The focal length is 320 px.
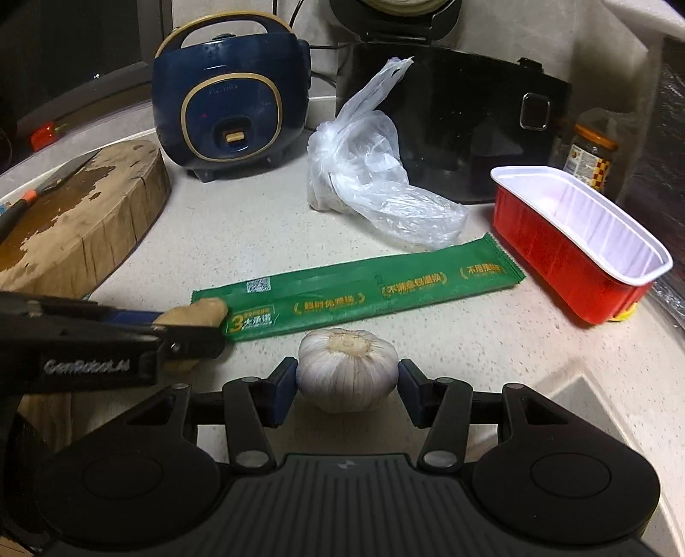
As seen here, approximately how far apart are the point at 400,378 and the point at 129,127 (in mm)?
625

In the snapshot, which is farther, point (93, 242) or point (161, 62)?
point (161, 62)

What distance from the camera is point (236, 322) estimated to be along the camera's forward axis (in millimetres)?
197

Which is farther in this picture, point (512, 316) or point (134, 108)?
point (134, 108)

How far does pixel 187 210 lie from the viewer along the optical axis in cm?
33.2

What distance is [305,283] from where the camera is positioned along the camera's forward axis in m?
0.216

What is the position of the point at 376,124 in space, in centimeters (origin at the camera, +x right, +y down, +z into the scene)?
(3.0, -15.9, 28.0)

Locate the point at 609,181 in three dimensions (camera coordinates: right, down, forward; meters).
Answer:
(0.356, -0.145, 0.302)

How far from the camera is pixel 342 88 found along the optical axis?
1.311 feet

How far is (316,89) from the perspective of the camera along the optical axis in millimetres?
523

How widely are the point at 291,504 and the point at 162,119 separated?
426 mm

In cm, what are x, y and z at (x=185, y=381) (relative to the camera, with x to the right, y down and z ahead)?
(-9.9, 5.7, 17.4)

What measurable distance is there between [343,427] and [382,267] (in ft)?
0.378

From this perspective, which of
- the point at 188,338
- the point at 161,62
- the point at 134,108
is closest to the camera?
the point at 188,338

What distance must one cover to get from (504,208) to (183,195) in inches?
14.59

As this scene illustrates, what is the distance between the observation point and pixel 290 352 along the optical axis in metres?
0.192

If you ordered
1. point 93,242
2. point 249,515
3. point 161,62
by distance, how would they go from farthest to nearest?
1. point 161,62
2. point 93,242
3. point 249,515

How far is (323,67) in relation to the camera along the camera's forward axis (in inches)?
19.16

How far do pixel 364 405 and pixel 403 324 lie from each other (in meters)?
0.096

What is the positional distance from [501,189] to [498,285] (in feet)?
0.298

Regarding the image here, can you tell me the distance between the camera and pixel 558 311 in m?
0.218

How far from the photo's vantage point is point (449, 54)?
22.2 cm

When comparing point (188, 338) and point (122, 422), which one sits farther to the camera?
point (188, 338)
